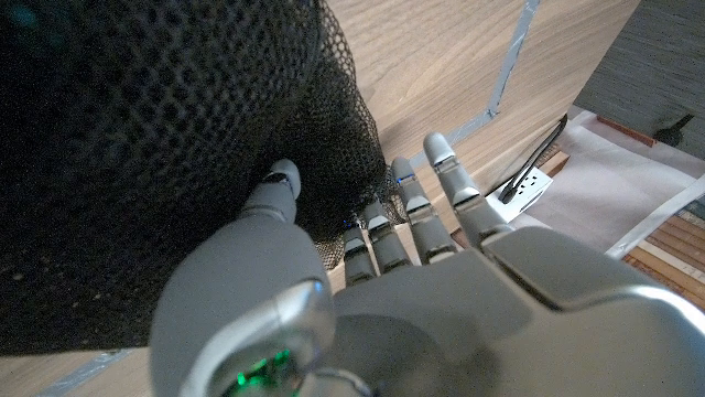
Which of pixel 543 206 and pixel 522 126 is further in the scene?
pixel 543 206

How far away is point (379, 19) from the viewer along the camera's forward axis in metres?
0.129

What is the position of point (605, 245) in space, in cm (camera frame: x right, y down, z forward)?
(44.3, 6.4, 42.0)

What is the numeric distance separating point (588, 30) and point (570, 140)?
337 millimetres

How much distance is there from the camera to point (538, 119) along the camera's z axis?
1.133 feet

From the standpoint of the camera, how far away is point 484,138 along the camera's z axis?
0.950 feet

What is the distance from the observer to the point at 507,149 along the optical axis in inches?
14.03

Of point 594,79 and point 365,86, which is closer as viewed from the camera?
point 365,86

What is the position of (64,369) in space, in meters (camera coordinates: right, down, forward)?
(-0.189, 0.101, 0.163)

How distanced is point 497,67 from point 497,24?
0.042 m

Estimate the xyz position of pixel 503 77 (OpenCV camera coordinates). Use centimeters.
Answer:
(14.6, -10.9, 22.8)

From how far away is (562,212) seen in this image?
47.0 cm

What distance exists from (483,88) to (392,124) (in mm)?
104

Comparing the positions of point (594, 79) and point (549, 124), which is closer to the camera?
point (549, 124)

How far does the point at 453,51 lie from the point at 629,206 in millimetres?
519

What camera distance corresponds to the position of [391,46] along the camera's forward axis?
14.3 cm

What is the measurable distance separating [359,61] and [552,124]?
41.3cm

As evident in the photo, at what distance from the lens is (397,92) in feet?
0.549

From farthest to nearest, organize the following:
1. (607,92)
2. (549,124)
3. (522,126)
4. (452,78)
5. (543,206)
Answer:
1. (607,92)
2. (543,206)
3. (549,124)
4. (522,126)
5. (452,78)

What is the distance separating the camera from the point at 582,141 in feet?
1.669

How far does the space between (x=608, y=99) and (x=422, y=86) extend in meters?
1.769

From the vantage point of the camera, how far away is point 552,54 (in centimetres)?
25.1

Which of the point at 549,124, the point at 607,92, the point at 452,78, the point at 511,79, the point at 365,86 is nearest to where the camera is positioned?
the point at 365,86
